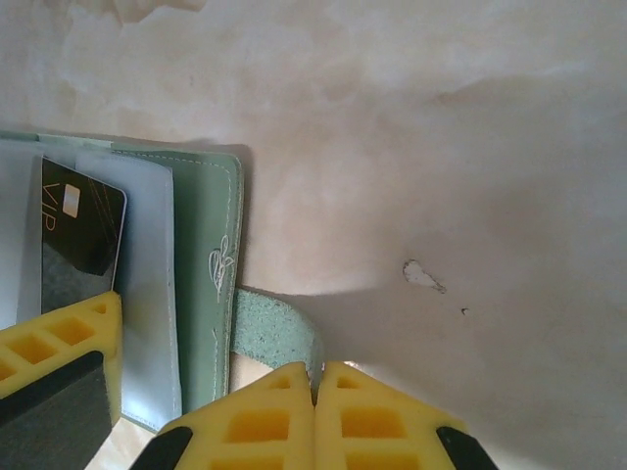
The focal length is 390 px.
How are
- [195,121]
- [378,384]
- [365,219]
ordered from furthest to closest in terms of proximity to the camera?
1. [195,121]
2. [365,219]
3. [378,384]

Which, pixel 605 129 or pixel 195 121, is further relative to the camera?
pixel 195 121

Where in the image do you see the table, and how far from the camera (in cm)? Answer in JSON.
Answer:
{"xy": [470, 147], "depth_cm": 9.2}

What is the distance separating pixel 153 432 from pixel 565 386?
0.463ft

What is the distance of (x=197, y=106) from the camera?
0.124m

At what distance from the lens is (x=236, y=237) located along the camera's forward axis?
0.120 m

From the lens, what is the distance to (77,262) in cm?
14.3

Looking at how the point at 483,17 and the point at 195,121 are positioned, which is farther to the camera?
the point at 195,121

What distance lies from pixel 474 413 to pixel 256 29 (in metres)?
0.122

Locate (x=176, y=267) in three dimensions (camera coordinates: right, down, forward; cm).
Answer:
(-4.7, 1.0, 13.2)

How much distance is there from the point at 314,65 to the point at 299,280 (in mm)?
61

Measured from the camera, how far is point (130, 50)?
13.4cm

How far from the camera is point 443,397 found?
0.100m

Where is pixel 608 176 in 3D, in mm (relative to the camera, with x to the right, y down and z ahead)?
(63, -13, 81)

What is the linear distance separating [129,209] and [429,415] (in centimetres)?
11.3

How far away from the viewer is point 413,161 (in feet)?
0.320

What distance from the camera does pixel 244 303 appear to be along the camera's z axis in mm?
124

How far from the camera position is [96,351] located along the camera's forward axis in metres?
0.104
